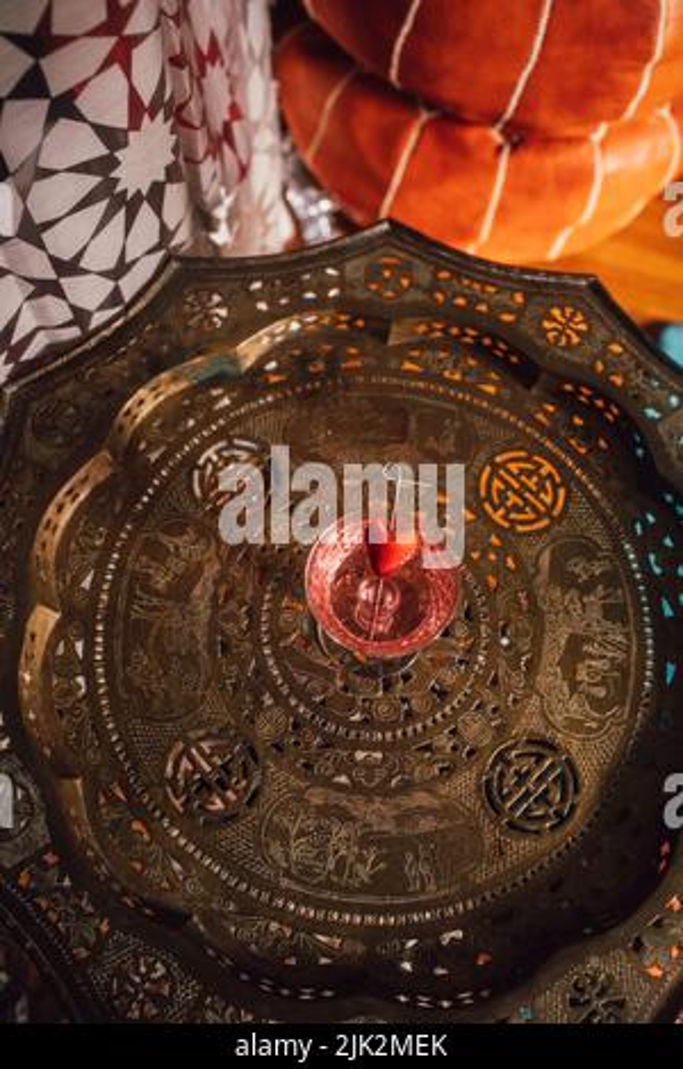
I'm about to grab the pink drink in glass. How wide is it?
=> 93 millimeters
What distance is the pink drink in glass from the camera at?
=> 1029 millimeters
